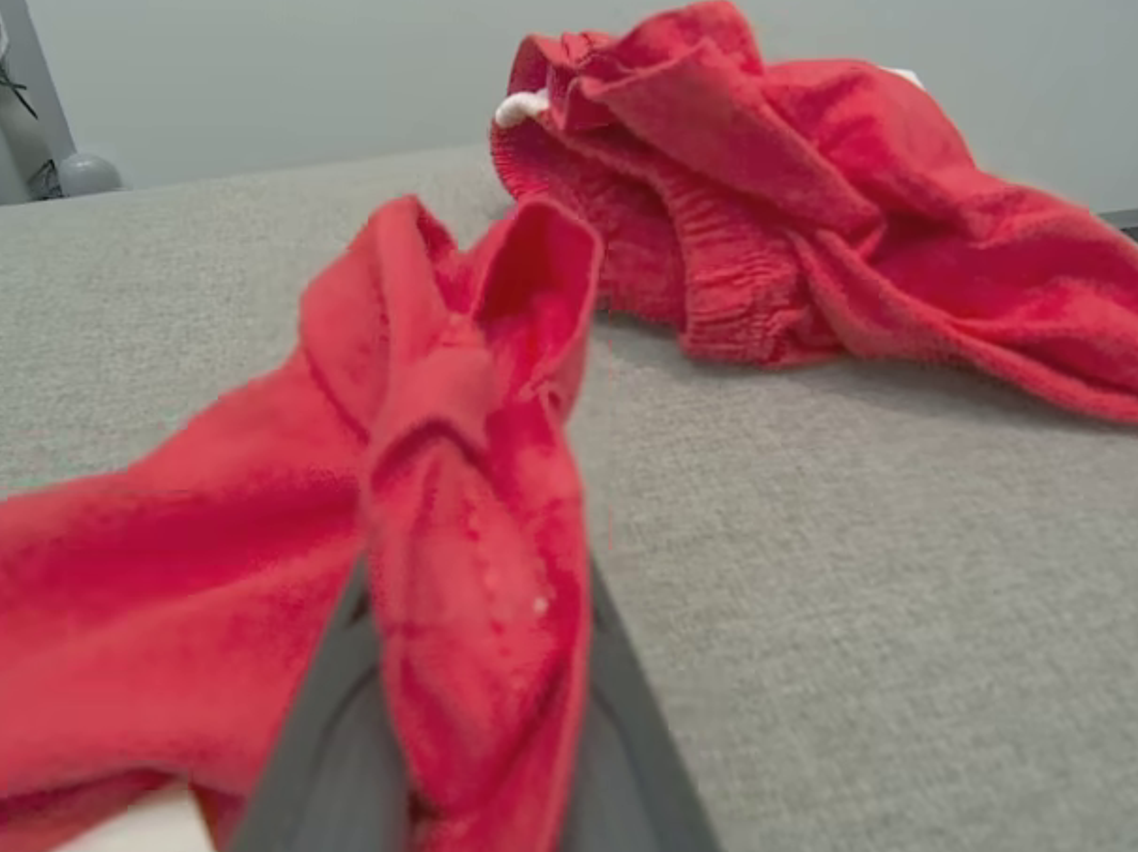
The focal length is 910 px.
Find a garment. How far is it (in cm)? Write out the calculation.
Location: (810, 231)
Edges: (816, 358), (922, 91)
Size in pixels = √((922 − 816)² + (358 − 91)²) = 287 px
Physical size ≈ 6.8 cm
Depth = focal length × physical size / size in pixels = 910 × 6.8 / 287 = 21.6 cm
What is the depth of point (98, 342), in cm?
24.5
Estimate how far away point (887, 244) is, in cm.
21.3
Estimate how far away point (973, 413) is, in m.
0.21
